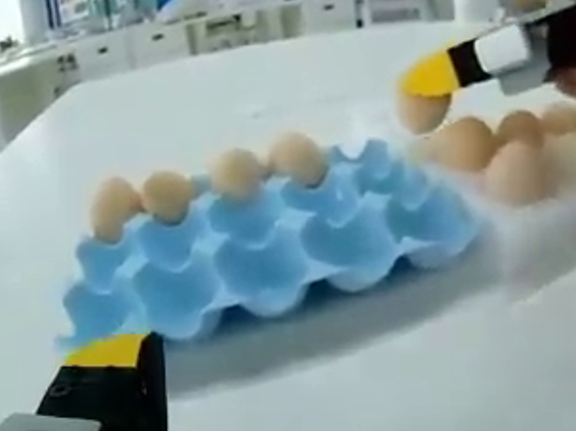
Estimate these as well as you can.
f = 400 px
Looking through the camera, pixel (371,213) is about 229 mm away.
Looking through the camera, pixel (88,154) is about 496 mm away.
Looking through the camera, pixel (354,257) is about 219 mm away.
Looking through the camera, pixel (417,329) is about 196 mm away.
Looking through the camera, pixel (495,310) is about 193 mm away.
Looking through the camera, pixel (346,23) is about 2633 mm away.
